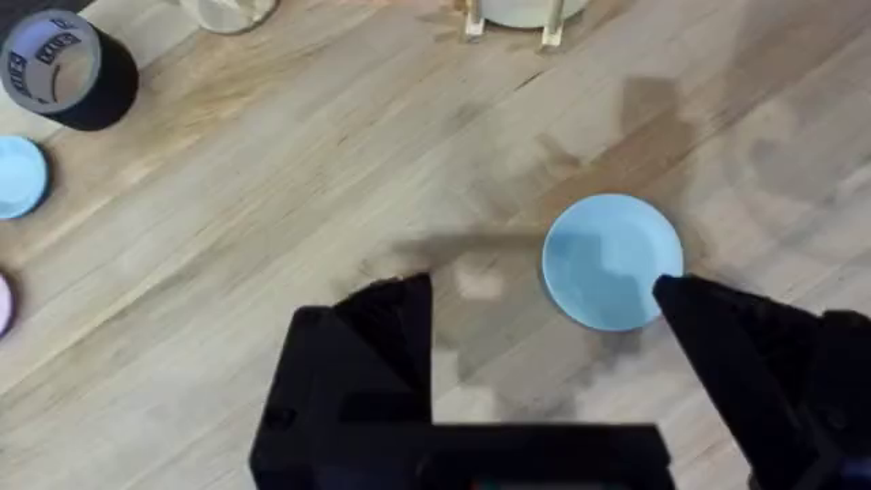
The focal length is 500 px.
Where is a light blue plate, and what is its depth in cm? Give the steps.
Position in the image: (613, 242)
Edges: (578, 320), (643, 202)
Apparent span = √((643 − 578)² + (320 − 202)²) = 135 px
Real span ≈ 11.3 cm
Depth = focal length × real span / apparent span = 500 × 11.3 / 135 = 41.9 cm
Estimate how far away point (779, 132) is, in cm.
42.0
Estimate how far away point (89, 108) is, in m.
0.434
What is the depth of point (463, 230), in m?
0.434
